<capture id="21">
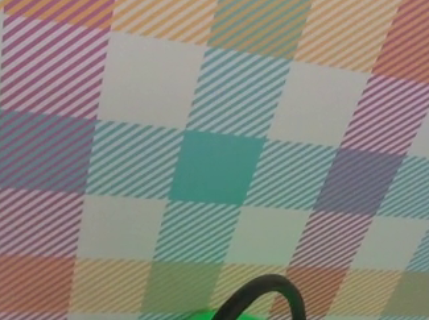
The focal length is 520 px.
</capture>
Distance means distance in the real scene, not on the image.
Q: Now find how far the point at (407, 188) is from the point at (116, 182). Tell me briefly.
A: Best guess: 35 cm.
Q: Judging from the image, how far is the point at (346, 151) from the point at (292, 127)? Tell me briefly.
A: Straight line: 8 cm.
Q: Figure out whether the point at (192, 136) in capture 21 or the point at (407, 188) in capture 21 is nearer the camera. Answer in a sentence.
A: The closer one is the point at (192, 136) in capture 21.
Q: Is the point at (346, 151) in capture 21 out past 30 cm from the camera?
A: yes
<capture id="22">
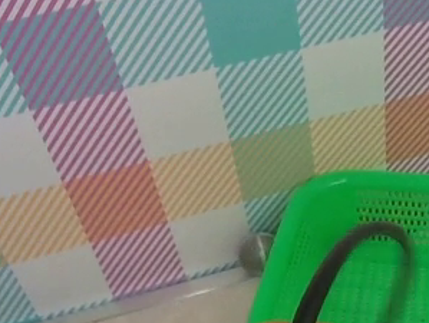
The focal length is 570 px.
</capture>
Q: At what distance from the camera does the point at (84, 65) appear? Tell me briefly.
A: Estimated at 53 cm.
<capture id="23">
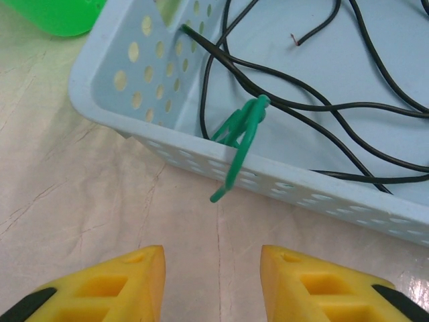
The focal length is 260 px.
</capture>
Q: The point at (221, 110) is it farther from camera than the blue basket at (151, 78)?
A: yes
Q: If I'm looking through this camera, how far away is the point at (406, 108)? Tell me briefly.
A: Depth: 16 cm.
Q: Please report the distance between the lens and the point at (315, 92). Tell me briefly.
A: 16 cm.
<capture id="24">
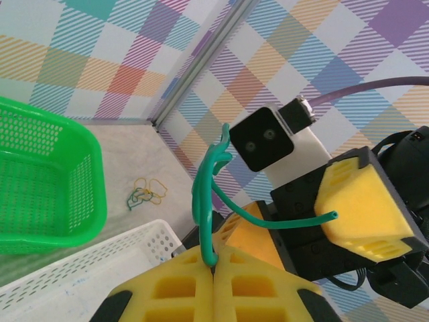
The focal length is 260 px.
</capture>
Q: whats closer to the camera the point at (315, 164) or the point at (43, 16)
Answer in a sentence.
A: The nearer one is the point at (315, 164).
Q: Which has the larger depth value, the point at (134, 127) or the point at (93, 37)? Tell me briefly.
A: Probably the point at (134, 127).
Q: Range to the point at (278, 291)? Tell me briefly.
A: Maybe 6 cm.
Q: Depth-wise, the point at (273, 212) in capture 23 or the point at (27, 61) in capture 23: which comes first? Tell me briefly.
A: Going with the point at (273, 212) in capture 23.
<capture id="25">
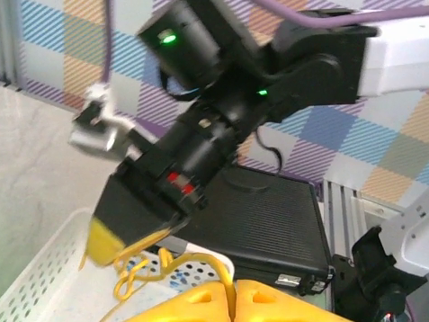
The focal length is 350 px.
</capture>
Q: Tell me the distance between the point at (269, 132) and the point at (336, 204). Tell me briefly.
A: Somewhere around 20 cm.
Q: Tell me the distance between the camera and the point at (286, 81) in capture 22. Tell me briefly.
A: Maybe 57 cm.
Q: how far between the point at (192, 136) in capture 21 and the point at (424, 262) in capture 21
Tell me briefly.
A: ~40 cm
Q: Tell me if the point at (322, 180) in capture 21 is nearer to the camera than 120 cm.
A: yes
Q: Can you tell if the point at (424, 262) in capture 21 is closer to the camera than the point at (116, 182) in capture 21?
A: no
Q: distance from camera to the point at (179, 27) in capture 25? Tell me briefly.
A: About 26 cm.
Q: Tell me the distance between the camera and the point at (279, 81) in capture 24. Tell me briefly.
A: Estimated at 73 cm.
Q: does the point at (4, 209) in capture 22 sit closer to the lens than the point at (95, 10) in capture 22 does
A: no
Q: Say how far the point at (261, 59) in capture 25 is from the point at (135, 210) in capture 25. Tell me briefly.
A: 15 cm
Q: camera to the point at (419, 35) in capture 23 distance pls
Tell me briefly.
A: Maybe 17 cm.
